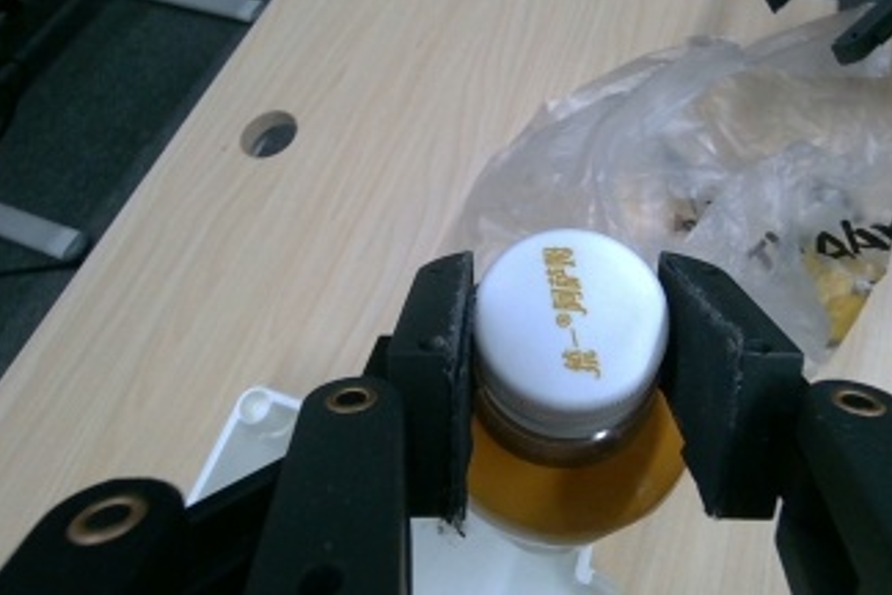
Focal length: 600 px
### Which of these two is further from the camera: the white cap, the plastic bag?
I think the plastic bag.

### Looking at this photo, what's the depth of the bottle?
I'd estimate 94mm.

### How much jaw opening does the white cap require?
28mm

